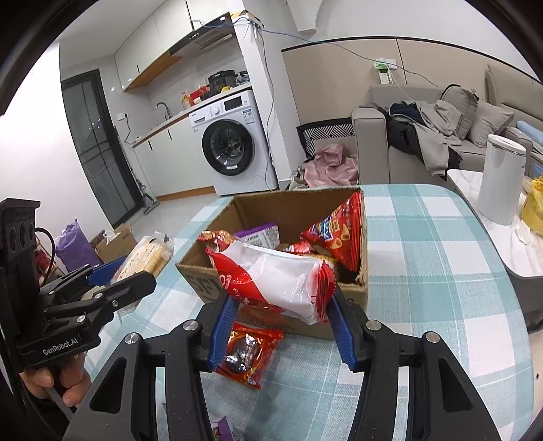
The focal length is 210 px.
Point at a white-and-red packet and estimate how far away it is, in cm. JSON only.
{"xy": [293, 285], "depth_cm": 10.1}
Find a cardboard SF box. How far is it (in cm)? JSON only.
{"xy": [295, 210], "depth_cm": 33.8}
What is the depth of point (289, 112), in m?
1.977
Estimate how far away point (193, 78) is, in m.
2.157
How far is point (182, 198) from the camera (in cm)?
265.9
